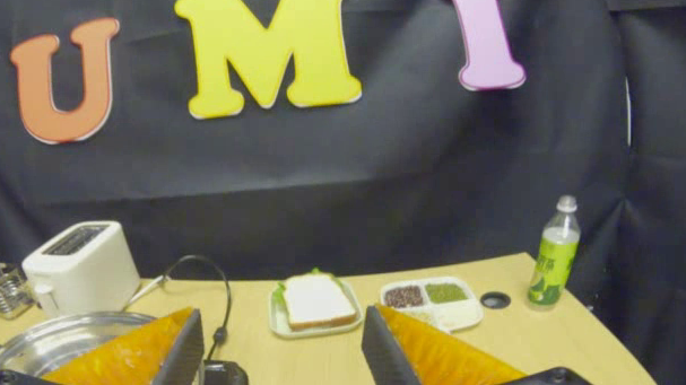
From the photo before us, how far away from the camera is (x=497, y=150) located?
0.818 metres

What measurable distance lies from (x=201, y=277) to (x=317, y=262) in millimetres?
273

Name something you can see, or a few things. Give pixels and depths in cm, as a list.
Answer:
- green bottle [553, 255]: 50.3 cm
- divided tray [432, 299]: 60.2 cm
- pot [40, 341]: 29.6 cm
- sandwich plate [317, 302]: 57.7 cm

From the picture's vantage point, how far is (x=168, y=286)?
2.204 feet

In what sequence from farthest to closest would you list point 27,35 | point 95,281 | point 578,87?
point 578,87 → point 27,35 → point 95,281

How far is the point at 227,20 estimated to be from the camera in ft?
2.166

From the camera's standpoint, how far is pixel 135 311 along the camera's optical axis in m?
0.575

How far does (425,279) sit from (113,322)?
0.530m

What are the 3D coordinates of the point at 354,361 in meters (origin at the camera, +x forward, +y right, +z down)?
(0.481, 0.026, 0.278)

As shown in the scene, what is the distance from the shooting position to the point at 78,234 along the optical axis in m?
0.547

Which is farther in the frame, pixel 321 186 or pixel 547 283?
pixel 321 186

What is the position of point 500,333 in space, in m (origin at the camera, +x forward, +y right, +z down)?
(0.508, 0.260, 0.253)

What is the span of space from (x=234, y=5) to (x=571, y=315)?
0.939 m

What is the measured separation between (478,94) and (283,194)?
0.508m

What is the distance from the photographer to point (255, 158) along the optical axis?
29.42 inches

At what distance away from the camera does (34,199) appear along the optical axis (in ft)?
2.230

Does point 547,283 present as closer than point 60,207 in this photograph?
Yes

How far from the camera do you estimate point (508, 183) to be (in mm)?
849
